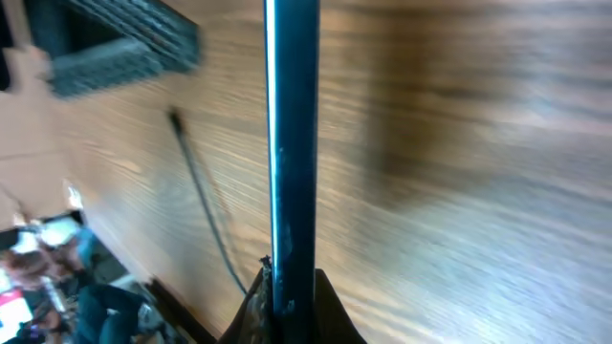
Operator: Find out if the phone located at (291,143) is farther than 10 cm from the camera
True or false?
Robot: False
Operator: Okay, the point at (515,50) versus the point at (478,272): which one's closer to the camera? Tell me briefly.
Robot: The point at (515,50) is nearer.
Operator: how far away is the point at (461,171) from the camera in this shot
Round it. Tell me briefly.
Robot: It's 14 cm away.
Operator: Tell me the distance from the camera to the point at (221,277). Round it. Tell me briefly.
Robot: I'd estimate 33 cm.
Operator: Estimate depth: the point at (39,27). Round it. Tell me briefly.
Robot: It's roughly 13 cm from the lens.
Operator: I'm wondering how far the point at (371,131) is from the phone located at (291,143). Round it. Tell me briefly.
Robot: Close to 11 cm.
